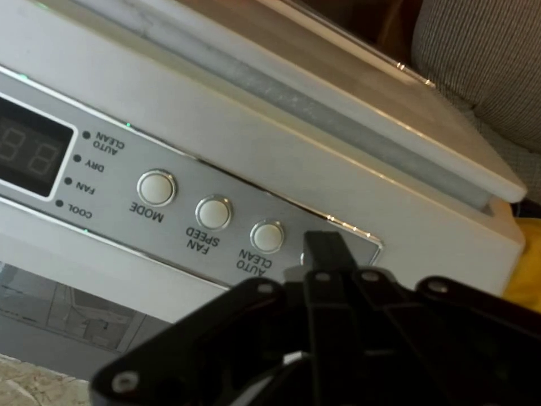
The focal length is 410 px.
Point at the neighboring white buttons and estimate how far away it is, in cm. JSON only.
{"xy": [213, 212], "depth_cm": 17.3}
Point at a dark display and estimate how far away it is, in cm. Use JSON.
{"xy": [9, 141], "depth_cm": 15.9}
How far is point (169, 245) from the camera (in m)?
0.18
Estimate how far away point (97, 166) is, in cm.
16.4
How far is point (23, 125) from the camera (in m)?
0.16
